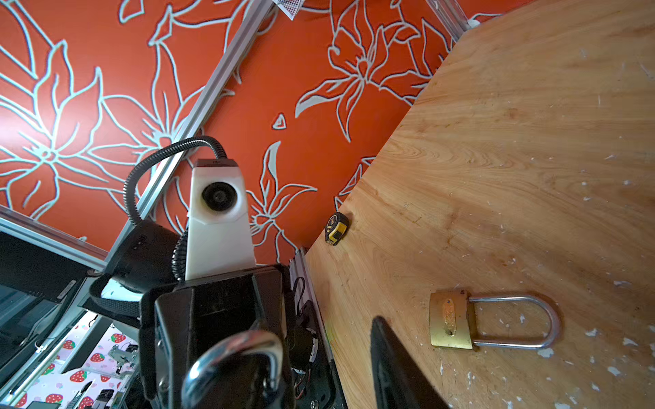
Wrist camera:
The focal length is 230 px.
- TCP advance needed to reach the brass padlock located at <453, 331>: 9.8 cm
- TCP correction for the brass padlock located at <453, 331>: right: 14.8 cm, then down: 14.6 cm
